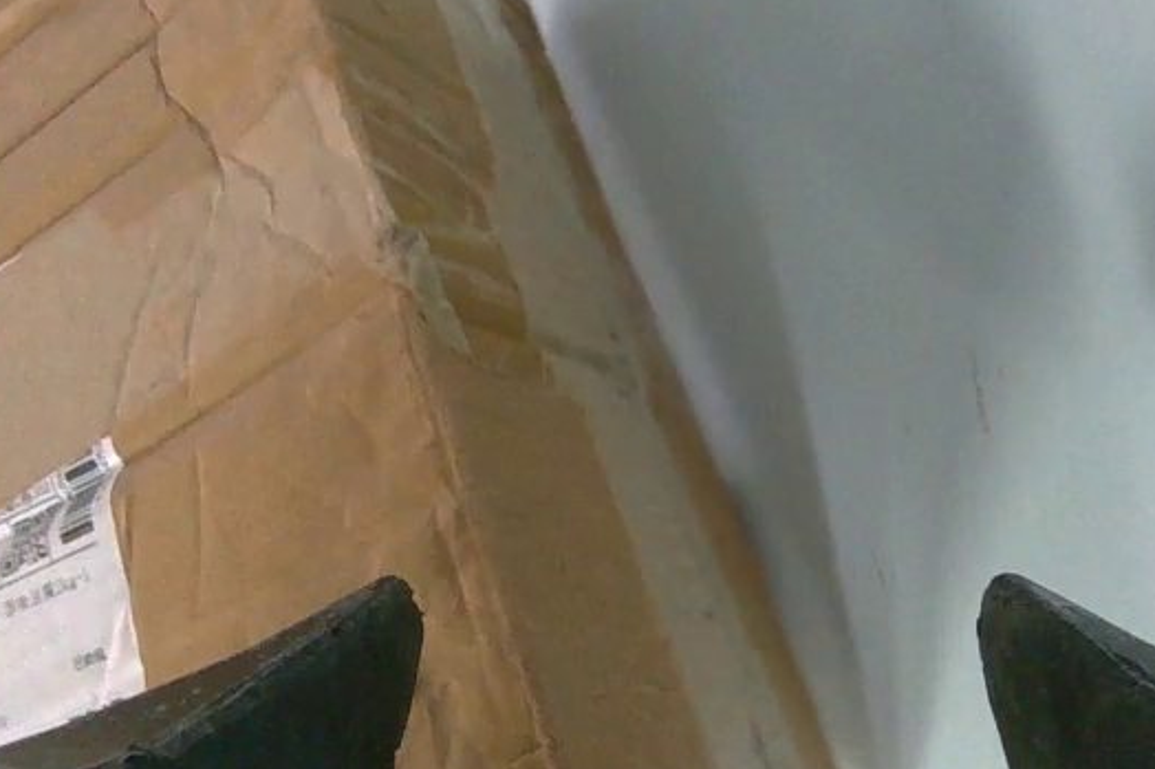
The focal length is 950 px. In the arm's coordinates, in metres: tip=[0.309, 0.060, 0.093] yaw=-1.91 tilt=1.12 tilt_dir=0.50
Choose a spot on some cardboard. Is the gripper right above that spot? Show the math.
Cardboard: pixel (223, 148)
Where the gripper would land: (1065, 502)
Gap right in the picture ≈ -0.091 m
Gap up in the picture ≈ 0.073 m
Picture right, in the arm's axes = (cos(yaw), sin(yaw)) = (cos(-1.91), sin(-1.91)) = (-0.333, -0.943)
Picture up, in the arm's axes = (-sin(yaw), cos(yaw)) = (0.943, -0.333)
Move = gap right × picture right + gap up × picture up = -0.091 × (-0.333, -0.943) + 0.073 × (0.943, -0.333) = (0.099, 0.062) m
Target = tip + move = (0.309, 0.060) + (0.099, 0.062) = (0.408, 0.122) m
Distance to move = √(0.099² + 0.062²) = 0.117 m
Lined up (within 0.02 m)? 0.117 ≥ 0.02, so no
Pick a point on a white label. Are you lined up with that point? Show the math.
White label: pixel (9, 655)
Where the gripper would land: (1065, 502)
Gap right in the picture ≈ -0.104 m
Gap up in the picture ≈ -0.026 m
Picture right, in the arm's axes = (cos(yaw), sin(yaw)) = (cos(-1.91), sin(-1.91)) = (-0.333, -0.943)
Picture up, in the arm's axes = (-sin(yaw), cos(yaw)) = (0.943, -0.333)
Move = gap right × picture right + gap up × picture up = -0.104 × (-0.333, -0.943) + (-0.026) × (0.943, -0.333) = (0.010, 0.107) m
Target = tip + move = (0.309, 0.060) + (0.010, 0.107) = (0.319, 0.167) m
Distance to move = √(0.010² + 0.107²) = 0.107 m
Lined up (within 0.02 m)? 0.107 ≥ 0.02, so no
